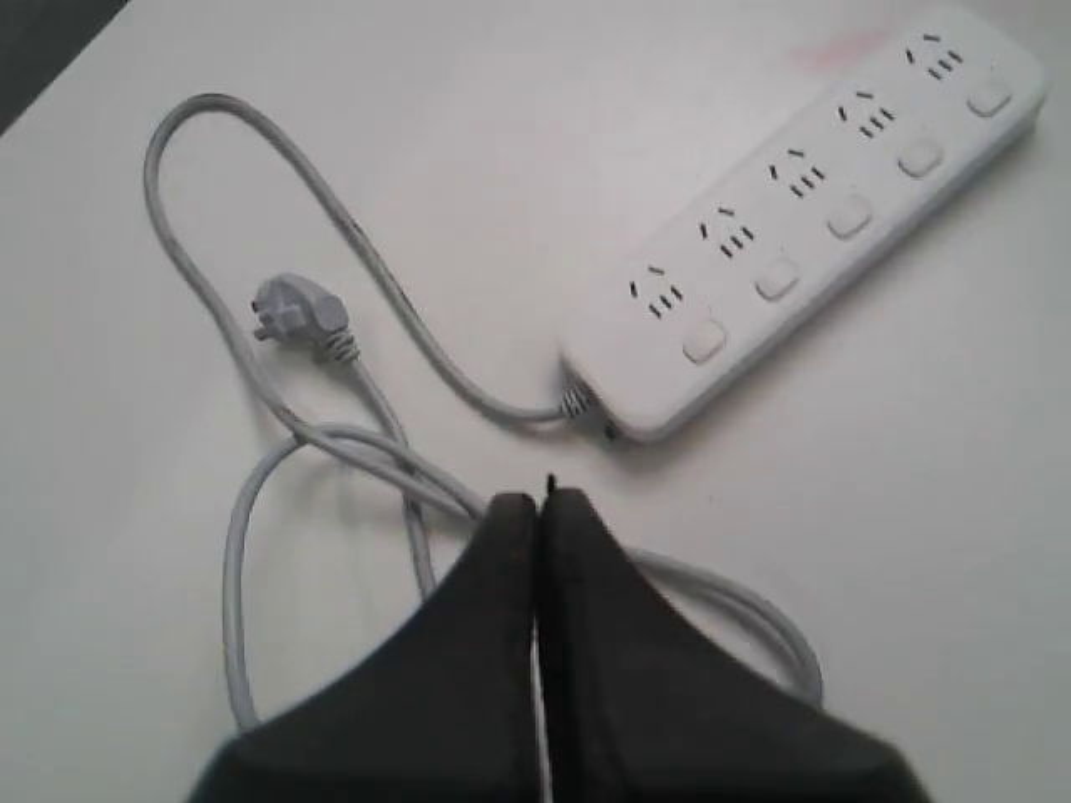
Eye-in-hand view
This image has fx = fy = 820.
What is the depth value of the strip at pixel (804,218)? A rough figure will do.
About 37 cm from the camera.
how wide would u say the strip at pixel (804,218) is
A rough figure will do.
I'd say 7 cm.
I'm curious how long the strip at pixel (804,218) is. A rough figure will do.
It comes to about 25 cm.
